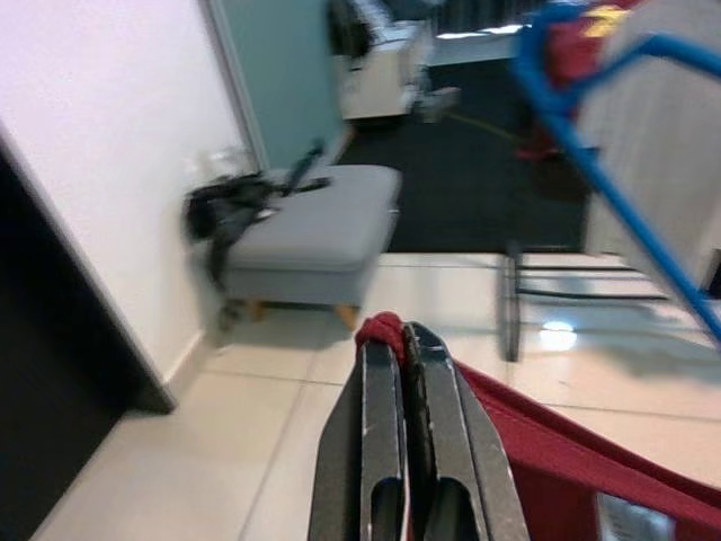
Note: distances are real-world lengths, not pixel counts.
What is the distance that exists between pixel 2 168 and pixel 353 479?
103.4cm

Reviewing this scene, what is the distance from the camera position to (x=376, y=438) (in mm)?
72

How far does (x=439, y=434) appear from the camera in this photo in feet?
0.242

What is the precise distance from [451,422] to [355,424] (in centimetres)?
1.6

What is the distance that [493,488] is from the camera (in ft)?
0.219

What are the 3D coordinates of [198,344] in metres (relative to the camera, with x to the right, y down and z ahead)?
(-0.479, 0.218, 1.331)

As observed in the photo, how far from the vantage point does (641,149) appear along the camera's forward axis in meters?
1.052

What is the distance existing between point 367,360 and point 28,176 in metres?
1.035

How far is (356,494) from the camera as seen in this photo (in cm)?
6.7

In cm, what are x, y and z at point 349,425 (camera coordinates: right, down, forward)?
(-0.2, 2.6, 7.6)

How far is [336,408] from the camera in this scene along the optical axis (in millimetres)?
85

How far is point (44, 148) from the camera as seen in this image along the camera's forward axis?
898 millimetres

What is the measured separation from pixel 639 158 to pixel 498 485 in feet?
3.983

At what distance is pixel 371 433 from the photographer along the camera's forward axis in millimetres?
73

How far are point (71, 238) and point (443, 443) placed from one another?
1.083m

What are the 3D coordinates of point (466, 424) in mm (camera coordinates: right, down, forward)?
(17, 26, 76)

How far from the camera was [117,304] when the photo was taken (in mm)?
1062

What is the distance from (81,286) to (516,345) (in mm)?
1046
